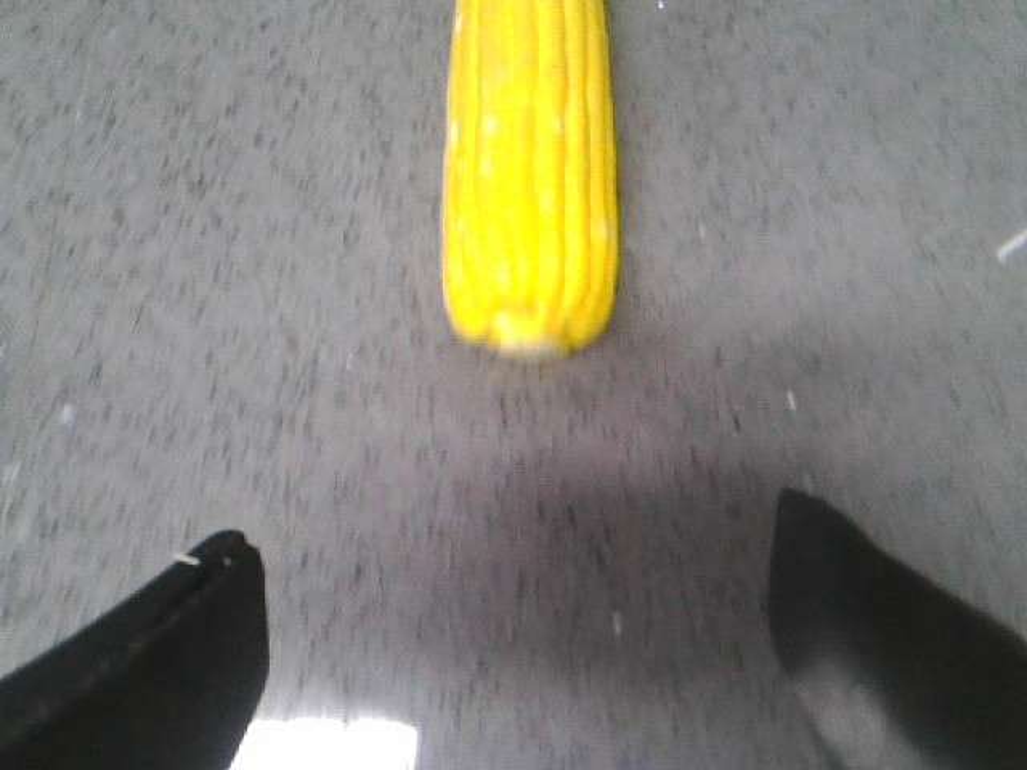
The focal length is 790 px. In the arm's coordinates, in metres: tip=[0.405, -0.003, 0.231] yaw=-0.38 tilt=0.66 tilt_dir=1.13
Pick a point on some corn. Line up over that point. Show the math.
Corn: at (530, 175)
Spot straight below the gripper: (510, 598)
Error right in the image ≈ 0.007 m
Error up in the image ≈ 0.110 m
Image right, in the arm's axes = (cos(yaw), sin(yaw)) = (cos(-0.38), sin(-0.38)) = (0.929, -0.371)
Image up, in the arm's axes = (-sin(yaw), cos(yaw)) = (0.371, 0.929)
Move = error right × image right + error up × image up = 0.007 × (0.929, -0.371) + 0.110 × (0.371, 0.929) = (0.047, 0.100) m
Goal = tip + move = (0.405, -0.003) + (0.047, 0.100) = (0.452, 0.097) m
Distance to move = √(0.047² + 0.100²) = 0.110 m
Lined up before the move (within 0.02 m)? 0.110 ≥ 0.02, so no
